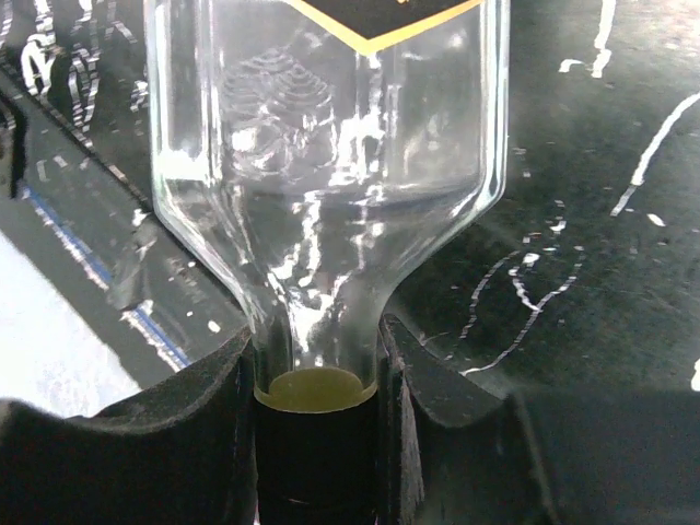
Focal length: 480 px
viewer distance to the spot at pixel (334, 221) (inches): 4.3
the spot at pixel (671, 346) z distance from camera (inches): 5.5
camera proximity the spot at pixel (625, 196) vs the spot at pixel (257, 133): spot at pixel (257, 133)
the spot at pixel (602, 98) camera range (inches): 5.2
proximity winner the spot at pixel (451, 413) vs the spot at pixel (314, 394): spot at pixel (451, 413)
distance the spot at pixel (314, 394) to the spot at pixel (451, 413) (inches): 1.8
